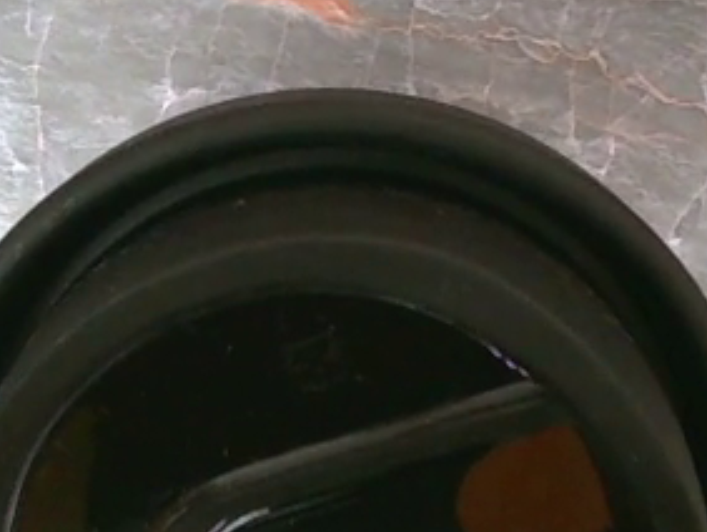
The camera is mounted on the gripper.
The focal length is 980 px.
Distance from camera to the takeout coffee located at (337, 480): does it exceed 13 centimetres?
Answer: No.
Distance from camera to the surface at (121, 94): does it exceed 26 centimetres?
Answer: No.
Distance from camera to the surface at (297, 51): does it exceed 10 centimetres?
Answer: Yes.
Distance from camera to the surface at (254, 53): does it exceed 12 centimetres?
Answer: Yes.
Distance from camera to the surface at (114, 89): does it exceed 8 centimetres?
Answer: Yes.
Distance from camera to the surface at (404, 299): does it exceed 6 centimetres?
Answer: Yes.
